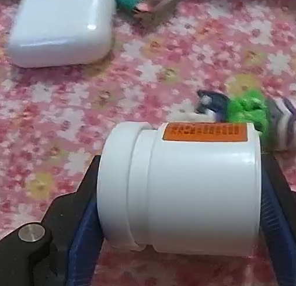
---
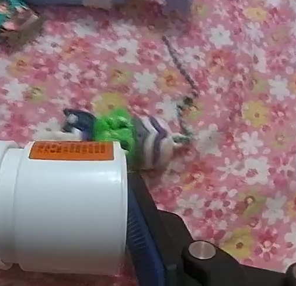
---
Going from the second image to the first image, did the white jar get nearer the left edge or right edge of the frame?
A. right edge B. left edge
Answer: A. right edge
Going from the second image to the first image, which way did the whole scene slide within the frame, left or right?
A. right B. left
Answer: A. right
